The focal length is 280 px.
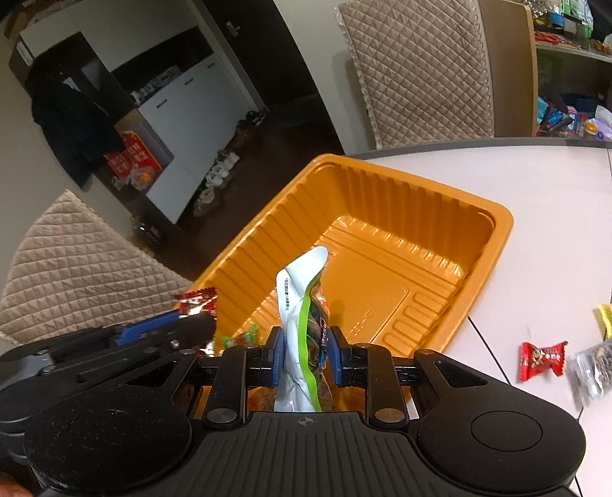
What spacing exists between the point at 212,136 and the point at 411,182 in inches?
93.43

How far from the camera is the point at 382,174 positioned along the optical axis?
0.815 feet

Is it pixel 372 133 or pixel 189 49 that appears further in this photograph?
pixel 189 49

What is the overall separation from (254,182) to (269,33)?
1549mm

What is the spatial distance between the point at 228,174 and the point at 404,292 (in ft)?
7.011

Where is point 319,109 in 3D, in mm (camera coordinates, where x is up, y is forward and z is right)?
(1340, 2219, 117)

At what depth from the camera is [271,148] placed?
215.2 centimetres

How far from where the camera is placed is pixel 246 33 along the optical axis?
2008mm

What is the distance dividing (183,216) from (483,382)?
7.145 ft

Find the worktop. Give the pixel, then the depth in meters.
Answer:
[535,183], 0.247 meters

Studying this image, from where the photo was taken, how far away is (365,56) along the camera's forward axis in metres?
0.695

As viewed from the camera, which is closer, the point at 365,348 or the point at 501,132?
the point at 365,348

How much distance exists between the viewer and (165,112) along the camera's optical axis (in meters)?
1.710

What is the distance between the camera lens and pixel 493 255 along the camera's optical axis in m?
0.164

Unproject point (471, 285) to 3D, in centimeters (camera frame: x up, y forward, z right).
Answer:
(-1.3, 16.1, 10.5)

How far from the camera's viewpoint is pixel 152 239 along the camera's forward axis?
1.897 meters

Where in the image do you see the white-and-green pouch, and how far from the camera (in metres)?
[304, 332], 0.130 metres

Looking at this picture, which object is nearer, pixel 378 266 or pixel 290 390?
pixel 290 390

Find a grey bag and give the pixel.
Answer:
(591, 369)

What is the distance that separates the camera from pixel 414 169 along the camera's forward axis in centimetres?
33.5
